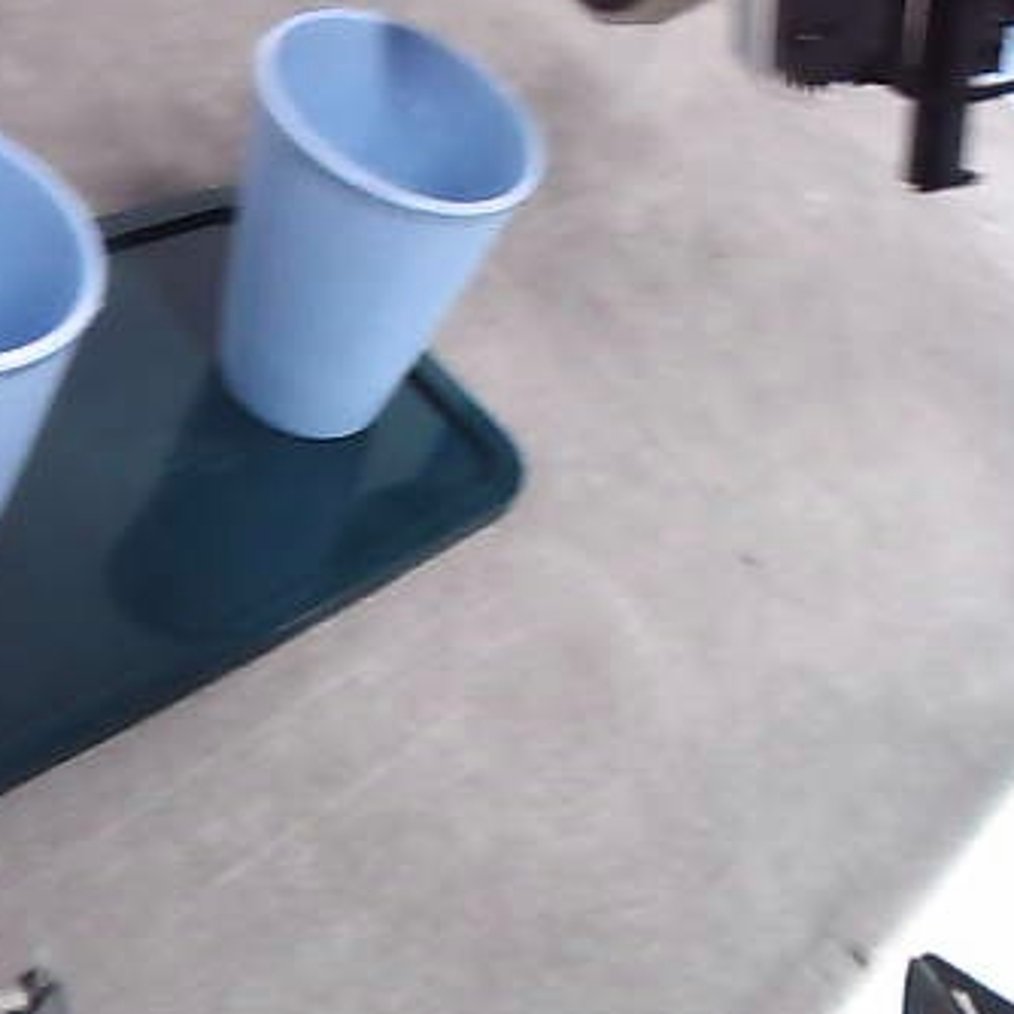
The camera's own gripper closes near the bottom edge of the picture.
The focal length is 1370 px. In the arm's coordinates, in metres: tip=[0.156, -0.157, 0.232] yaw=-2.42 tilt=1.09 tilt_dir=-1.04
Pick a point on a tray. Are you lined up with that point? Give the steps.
Tray: at (101, 596)
Spot straight below the gripper: below the picture
Gap right in the picture ≈ -0.045 m
Gap up in the picture ≈ 0.209 m
Picture right, in the arm's axes = (cos(yaw), sin(yaw)) = (cos(-2.42), sin(-2.42)) = (-0.751, -0.661)
Picture up, in the arm's axes = (-sin(yaw), cos(yaw)) = (0.661, -0.751)
Move = gap right × picture right + gap up × picture up = -0.045 × (-0.751, -0.661) + 0.209 × (0.661, -0.751) = (0.172, -0.127) m
Target = tip + move = (0.156, -0.157) + (0.172, -0.127) = (0.328, -0.284) m
Distance to move = √(0.172² + (-0.127)²) = 0.214 m
Lined up (within 0.02 m)? 0.214 ≥ 0.02, so no
